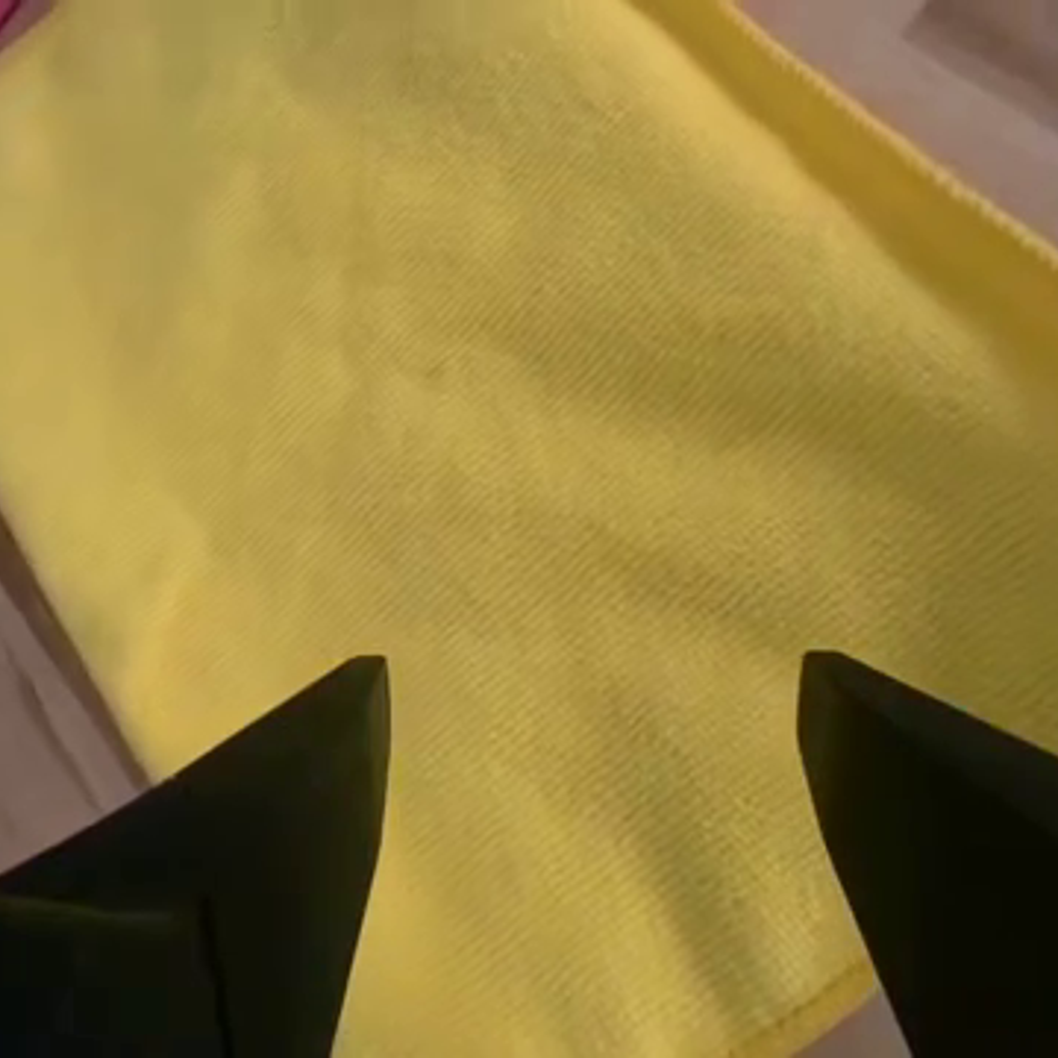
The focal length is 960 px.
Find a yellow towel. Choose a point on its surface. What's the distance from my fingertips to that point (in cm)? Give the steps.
Where the fingertips would meet: at (604, 695), depth ≈ 10.9 cm
Yellow towel: at (486, 354), depth ≈ 20.2 cm
Ahead = object depth - fingertip depth = 20.2 - 10.9 = 9.3 cm
Right of the fingertips ≈ -1.6 cm
Down from the fingertips ≈ -5.6 cm
Total distance = sqrt(ahead^2 + right^2 + down^2) = sqrt(9.3^2 + (-1.6)^2 + (-5.6)^2) = 11.0 cm
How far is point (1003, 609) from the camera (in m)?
0.159
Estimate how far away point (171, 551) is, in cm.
22.3
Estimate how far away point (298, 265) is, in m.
0.223
